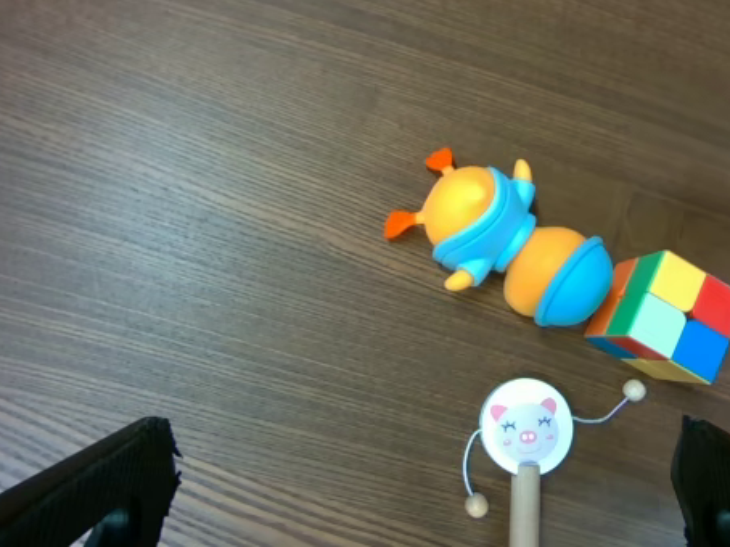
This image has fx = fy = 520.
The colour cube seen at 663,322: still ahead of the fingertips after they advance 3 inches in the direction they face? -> yep
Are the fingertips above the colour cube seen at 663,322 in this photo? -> nope
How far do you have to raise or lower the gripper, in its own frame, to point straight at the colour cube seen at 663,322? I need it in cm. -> 6.7 down
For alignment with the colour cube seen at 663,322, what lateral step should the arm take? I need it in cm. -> 11.5 right
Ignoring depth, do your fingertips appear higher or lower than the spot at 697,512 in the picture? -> higher
